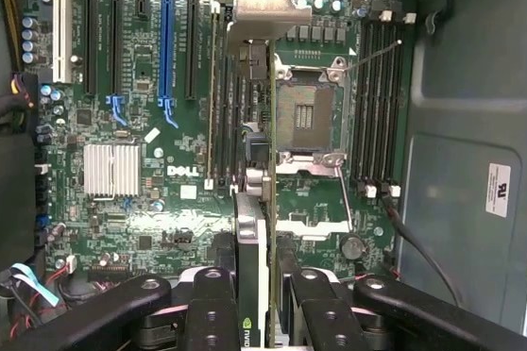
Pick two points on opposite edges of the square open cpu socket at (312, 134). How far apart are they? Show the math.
Actual size ≈ 8.9 cm
Edges: (312, 67), (312, 174)
Size in pixels = 174 - 67 = 107 px
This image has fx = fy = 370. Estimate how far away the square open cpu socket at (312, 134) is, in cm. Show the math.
Distance from the camera = focal length × actual size / size in pixels = 370 × 8.9 / 107 = 30.8 cm
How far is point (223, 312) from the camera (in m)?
0.090
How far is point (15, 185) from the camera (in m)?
0.258
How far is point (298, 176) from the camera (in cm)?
32.2
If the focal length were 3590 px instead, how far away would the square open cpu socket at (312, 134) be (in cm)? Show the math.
Distance from the camera = focal length × actual size / size in pixels = 3590 × 8.9 / 107 = 298.6 cm
